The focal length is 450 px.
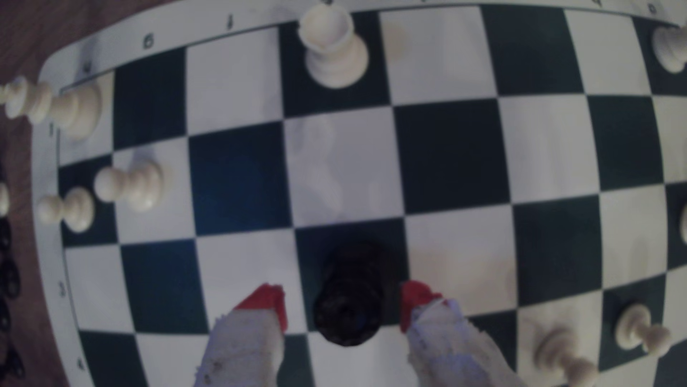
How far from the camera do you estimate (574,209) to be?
143 mm

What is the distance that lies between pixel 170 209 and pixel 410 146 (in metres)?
0.090

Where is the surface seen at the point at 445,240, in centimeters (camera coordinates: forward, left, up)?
(14.5, -2.8, -1.3)

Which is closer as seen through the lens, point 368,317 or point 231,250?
point 368,317

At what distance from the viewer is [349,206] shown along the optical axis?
147 millimetres

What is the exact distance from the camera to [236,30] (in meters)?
0.149

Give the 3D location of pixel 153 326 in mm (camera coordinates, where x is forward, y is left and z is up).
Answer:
(151, 82, -49)

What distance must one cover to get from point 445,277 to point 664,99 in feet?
0.405

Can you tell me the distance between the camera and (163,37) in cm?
15.0

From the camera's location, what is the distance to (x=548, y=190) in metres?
0.143

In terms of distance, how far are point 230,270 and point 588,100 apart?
14.6cm

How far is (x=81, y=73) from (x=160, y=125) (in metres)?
0.059

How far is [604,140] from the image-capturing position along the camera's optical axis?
142mm

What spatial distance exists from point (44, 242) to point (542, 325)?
217 millimetres

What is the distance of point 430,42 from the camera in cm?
14.5

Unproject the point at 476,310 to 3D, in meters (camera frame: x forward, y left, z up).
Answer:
(0.145, -0.040, -0.038)

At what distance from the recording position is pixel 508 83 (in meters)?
0.144

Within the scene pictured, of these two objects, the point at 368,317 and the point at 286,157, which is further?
the point at 286,157

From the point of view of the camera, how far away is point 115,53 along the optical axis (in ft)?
0.496

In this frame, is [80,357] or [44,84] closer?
[44,84]
